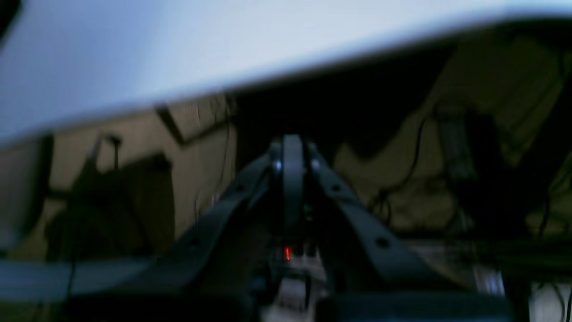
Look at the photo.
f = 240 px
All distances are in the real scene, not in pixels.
The direct distance between the point at (106, 86) and the point at (44, 14) works out to 0.129 metres.
The distance separating the point at (41, 31) and the point at (56, 41) is roughly 0.029 metres.
From the viewpoint of this photo, the point at (106, 86) is 0.217 metres away.
The depth of the point at (41, 31) is 0.242 metres.
A string stretched from the point at (44, 115) to the point at (55, 27) would measure 0.091 metres.
